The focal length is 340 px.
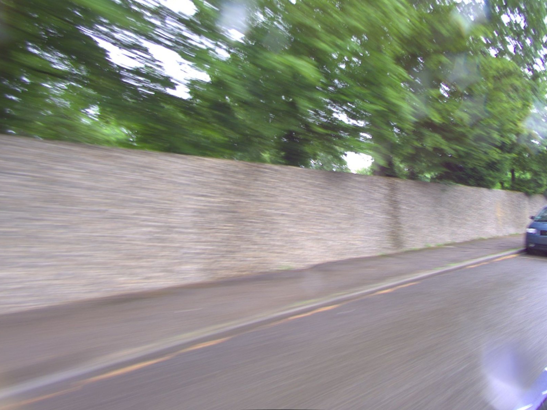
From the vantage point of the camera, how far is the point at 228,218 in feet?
21.4

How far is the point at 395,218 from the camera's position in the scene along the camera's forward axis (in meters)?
10.1

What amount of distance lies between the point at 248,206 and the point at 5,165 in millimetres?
3817

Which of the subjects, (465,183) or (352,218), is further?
(465,183)

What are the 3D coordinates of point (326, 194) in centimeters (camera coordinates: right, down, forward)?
(130, -24, 827)

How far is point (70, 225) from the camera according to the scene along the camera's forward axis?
490cm

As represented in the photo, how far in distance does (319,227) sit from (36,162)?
5.57 meters

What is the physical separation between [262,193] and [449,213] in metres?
8.52

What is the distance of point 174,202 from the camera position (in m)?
5.90

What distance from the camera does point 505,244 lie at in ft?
38.4

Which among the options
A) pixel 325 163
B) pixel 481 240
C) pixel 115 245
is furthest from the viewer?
pixel 325 163

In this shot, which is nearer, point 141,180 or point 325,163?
point 141,180

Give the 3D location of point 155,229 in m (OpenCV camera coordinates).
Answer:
(-1.94, 0.38, 5.68)

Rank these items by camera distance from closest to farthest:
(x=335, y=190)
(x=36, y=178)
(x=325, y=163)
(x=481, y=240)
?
(x=36, y=178) < (x=335, y=190) < (x=481, y=240) < (x=325, y=163)

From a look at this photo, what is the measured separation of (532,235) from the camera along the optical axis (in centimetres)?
1002

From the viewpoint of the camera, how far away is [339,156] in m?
8.02

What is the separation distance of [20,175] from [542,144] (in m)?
21.5

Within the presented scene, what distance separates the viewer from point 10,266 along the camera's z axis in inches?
176

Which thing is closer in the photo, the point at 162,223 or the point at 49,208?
the point at 49,208

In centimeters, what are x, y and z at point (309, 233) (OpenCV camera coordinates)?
(83, 64, 779)

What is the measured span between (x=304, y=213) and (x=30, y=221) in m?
5.05

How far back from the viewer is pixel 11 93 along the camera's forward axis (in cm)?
553

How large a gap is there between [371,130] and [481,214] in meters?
7.84
